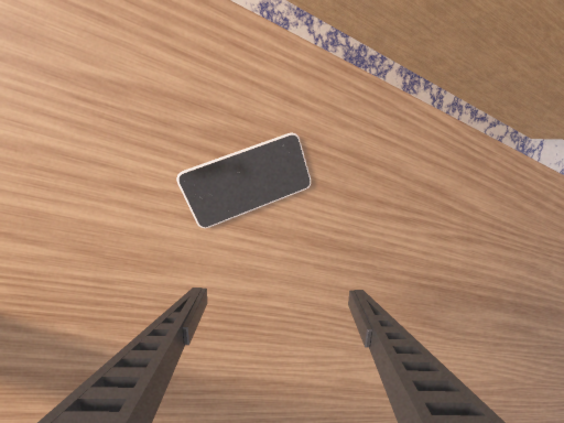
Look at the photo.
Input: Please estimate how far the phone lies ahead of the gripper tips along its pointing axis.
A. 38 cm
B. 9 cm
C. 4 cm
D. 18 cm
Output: D.
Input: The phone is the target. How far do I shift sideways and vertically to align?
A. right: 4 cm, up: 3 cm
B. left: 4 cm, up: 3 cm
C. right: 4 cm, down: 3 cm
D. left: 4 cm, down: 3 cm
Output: B.
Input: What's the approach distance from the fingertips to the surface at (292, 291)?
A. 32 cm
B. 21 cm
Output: B.
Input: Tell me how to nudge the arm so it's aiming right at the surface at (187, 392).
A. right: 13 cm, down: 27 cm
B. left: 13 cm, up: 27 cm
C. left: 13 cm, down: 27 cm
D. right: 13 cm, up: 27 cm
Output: C.
